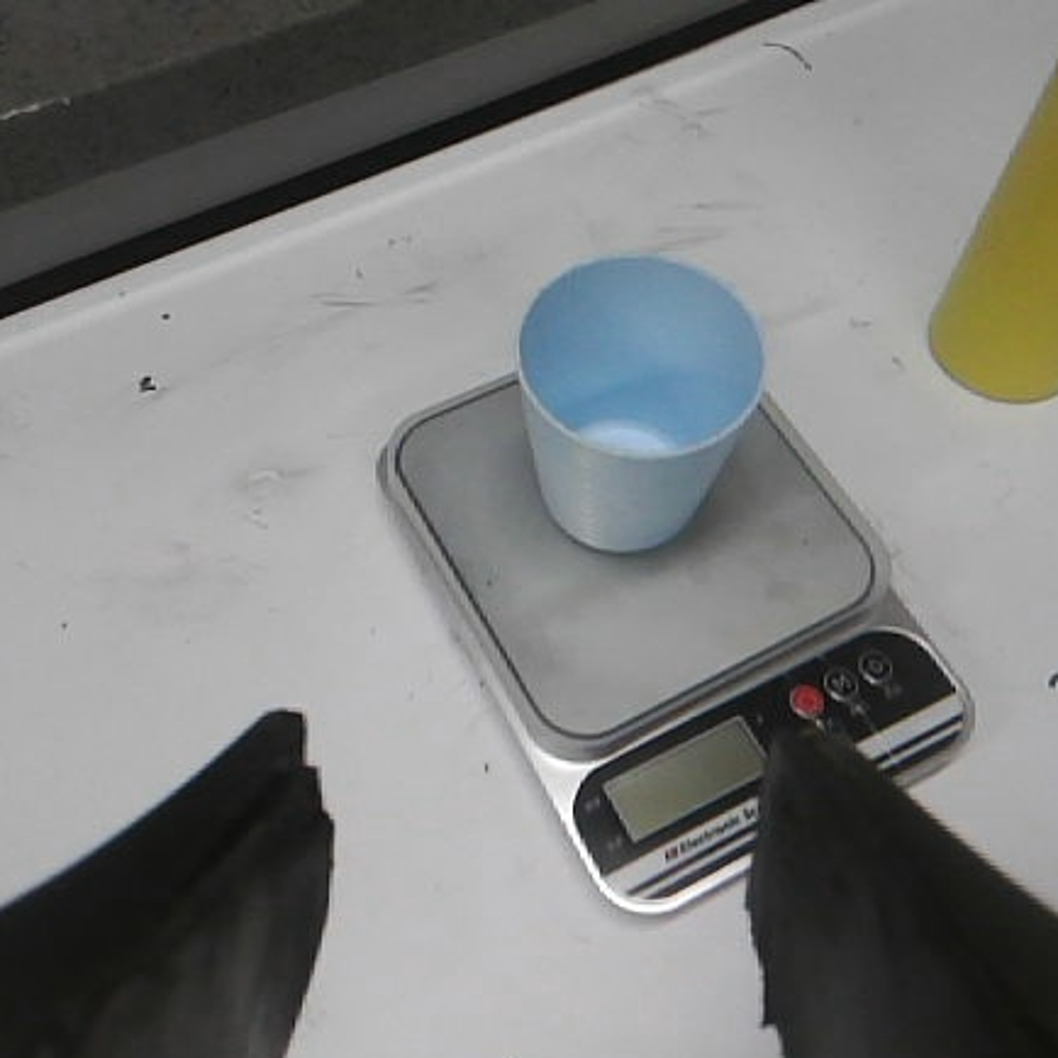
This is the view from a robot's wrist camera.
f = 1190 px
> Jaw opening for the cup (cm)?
6.9 cm.
